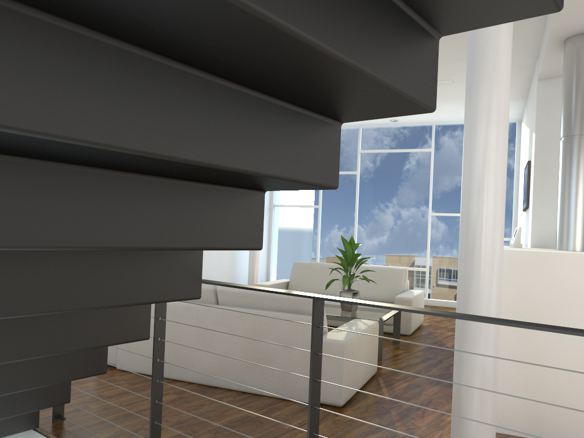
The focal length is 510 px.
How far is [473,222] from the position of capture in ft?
5.65

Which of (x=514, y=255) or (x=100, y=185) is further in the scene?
(x=514, y=255)

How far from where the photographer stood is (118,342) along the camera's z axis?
5.33ft

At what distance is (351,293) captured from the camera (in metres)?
3.92

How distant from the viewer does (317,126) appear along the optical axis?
119 centimetres

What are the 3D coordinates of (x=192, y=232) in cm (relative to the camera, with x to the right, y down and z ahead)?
(-24, 0, 121)

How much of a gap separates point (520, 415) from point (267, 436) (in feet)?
3.78

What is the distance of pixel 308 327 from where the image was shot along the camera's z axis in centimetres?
261

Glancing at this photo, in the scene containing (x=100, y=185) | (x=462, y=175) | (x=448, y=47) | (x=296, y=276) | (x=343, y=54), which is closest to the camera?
(x=343, y=54)

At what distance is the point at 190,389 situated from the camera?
9.09 feet

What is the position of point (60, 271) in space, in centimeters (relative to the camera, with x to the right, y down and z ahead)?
(-55, 9, 121)

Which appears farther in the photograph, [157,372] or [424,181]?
[424,181]

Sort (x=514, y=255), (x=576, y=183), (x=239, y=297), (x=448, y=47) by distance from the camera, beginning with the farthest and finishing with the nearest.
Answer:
(x=448, y=47) > (x=576, y=183) > (x=239, y=297) > (x=514, y=255)

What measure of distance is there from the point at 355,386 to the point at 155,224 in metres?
1.94

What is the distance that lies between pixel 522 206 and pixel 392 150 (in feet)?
6.89

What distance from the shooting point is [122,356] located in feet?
10.1

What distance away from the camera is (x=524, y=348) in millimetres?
2298

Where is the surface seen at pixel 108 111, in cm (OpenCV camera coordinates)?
(-28, -18, 76)

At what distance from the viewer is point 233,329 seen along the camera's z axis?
2.78 meters

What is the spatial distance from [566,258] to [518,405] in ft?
2.30

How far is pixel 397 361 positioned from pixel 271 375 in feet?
4.09

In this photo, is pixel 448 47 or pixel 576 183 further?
pixel 448 47

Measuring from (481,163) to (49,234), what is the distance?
1359 millimetres
